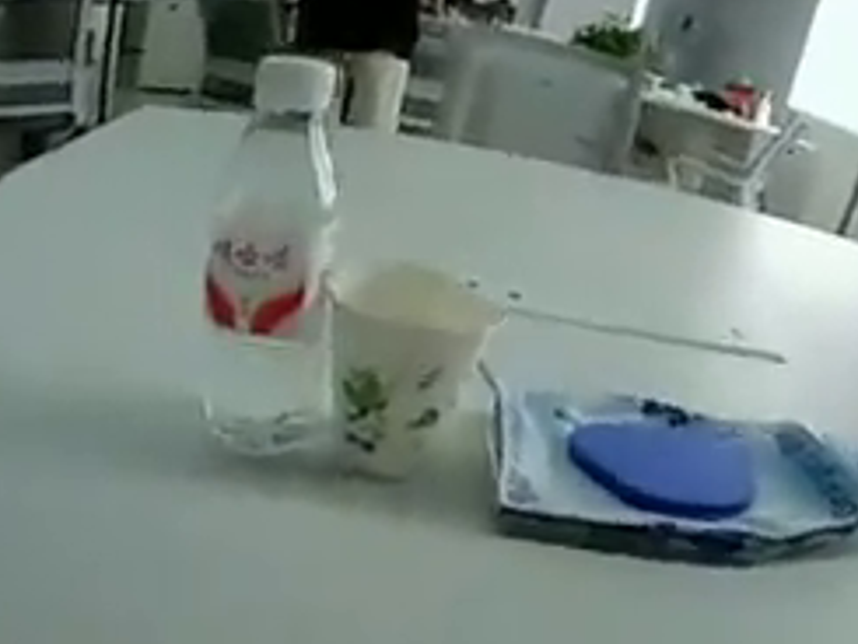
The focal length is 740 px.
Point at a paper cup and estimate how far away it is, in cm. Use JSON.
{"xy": [411, 330], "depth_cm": 29.6}
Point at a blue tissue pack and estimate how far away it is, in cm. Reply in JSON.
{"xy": [597, 470], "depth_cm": 36.9}
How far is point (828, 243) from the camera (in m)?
1.106
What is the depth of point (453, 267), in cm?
59.5
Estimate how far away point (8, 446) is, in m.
0.284
